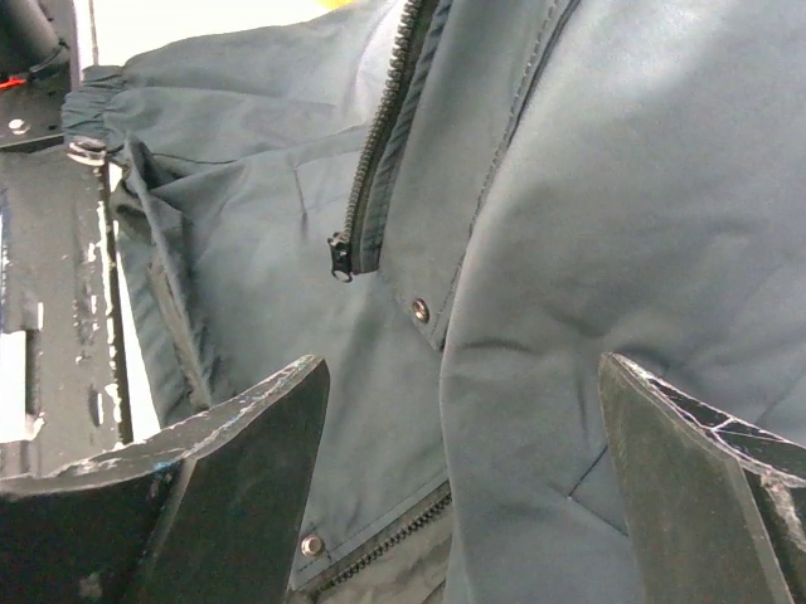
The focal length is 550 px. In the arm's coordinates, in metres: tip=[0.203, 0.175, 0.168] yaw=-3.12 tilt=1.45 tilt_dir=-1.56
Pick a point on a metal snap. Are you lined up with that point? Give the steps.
Metal snap: pixel (315, 544)
Where the gripper would land if lowered straight down: (445, 493)
Gap right in the image ≈ -0.063 m
Gap up in the image ≈ -0.026 m
Image right, in the arm's axes = (cos(yaw), sin(yaw)) = (cos(-3.12), sin(-3.12)) = (-1.000, -0.022)
Image up, in the arm's axes = (-sin(yaw), cos(yaw)) = (0.022, -1.000)
Move = gap right × image right + gap up × image up = -0.063 × (-1.000, -0.022) + (-0.026) × (0.022, -1.000) = (0.062, 0.027) m
Goal = tip + move = (0.203, 0.175) + (0.062, 0.027) = (0.265, 0.202) m
Length of the move = √(0.062² + 0.027²) = 0.068 m
Lined up (within 0.02 m)? 0.068 ≥ 0.02, so no
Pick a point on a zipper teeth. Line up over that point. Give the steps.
Zipper teeth: pixel (435, 510)
Where the gripper would land if lowered straight down: (445, 493)
Gap right in the image ≈ -0.005 m
Gap up in the image ≈ -0.008 m
Image right, in the arm's axes = (cos(yaw), sin(yaw)) = (cos(-3.12), sin(-3.12)) = (-1.000, -0.022)
Image up, in the arm's axes = (-sin(yaw), cos(yaw)) = (0.022, -1.000)
Move = gap right × image right + gap up × image up = -0.005 × (-1.000, -0.022) + (-0.008) × (0.022, -1.000) = (0.005, 0.008) m
Goal = tip + move = (0.203, 0.175) + (0.005, 0.008) = (0.208, 0.183) m
Length of the move = √(0.005² + 0.008²) = 0.009 m
Lined up before moving (within 0.02 m)? 0.009 < 0.02, so yes
